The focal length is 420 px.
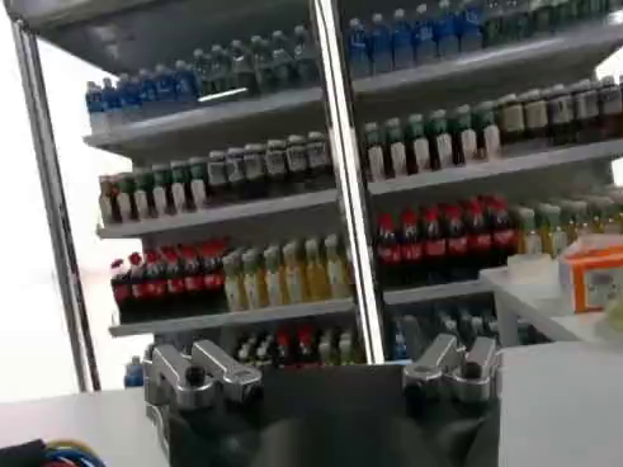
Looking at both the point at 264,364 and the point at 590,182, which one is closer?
the point at 264,364

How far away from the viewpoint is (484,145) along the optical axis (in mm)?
1331

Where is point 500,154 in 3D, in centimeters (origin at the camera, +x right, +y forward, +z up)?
(60.0, 133.7, 25.1)

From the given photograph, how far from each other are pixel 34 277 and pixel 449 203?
217.8 cm

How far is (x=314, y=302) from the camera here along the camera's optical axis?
1.368m

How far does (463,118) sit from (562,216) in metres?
0.425

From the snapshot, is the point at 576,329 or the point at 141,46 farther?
the point at 141,46

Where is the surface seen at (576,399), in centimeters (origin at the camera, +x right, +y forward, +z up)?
(28.5, 44.6, -17.8)

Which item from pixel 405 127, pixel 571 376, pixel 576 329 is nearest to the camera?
pixel 571 376

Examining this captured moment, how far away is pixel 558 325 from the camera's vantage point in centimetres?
68.1

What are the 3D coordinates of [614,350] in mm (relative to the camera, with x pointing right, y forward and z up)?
(400, 548, -155)

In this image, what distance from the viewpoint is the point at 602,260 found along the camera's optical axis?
0.695 meters

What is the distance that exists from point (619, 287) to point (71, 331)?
2.381 metres

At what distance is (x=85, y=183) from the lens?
2180 mm

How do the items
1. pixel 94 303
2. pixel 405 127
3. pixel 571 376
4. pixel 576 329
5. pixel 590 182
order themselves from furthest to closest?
pixel 94 303 > pixel 590 182 > pixel 405 127 > pixel 576 329 > pixel 571 376

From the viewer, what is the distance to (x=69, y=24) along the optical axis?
142.9 cm

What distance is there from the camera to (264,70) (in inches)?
57.12

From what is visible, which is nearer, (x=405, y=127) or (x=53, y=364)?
(x=405, y=127)

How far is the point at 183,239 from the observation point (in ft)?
5.846

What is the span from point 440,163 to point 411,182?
118mm

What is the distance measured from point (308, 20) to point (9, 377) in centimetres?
246.7

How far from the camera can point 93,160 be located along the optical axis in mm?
2164

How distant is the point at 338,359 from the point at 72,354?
161.0 cm
